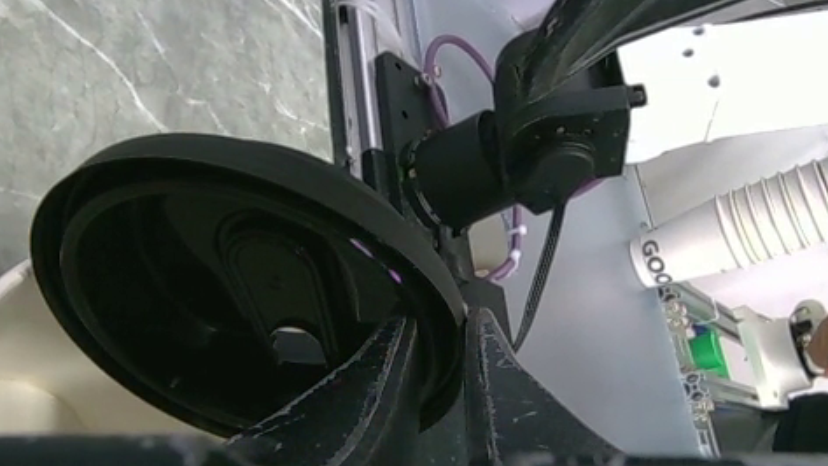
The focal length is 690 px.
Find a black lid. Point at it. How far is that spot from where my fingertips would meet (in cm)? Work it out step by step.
Where the fingertips would meet: at (446, 320), depth ~ 14.9 cm
Black lid: at (221, 270), depth ~ 15.3 cm
Ahead = object depth - fingertip depth = 15.3 - 14.9 = 0.4 cm
Right of the fingertips ~ -5.1 cm
Down from the fingertips ~ -1.1 cm
Total distance = sqrt(ahead**2 + right**2 + down**2) = sqrt(0.4**2 + (-5.1)**2 + (-1.1)**2) = 5.2 cm
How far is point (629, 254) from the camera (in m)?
0.787
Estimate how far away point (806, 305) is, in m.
1.036
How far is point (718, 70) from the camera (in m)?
0.359
